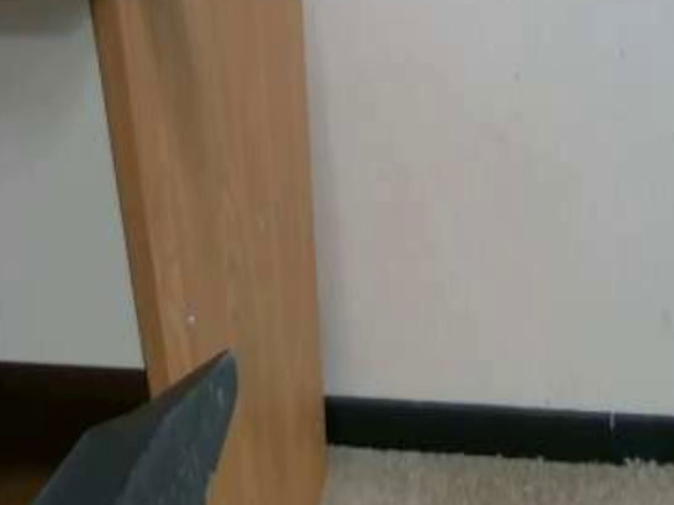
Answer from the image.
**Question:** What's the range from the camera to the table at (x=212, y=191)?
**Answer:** 40.6 centimeters.

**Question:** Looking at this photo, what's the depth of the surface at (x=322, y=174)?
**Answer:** 69.4 centimeters.

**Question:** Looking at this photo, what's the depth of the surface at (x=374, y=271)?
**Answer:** 72.3 centimeters.

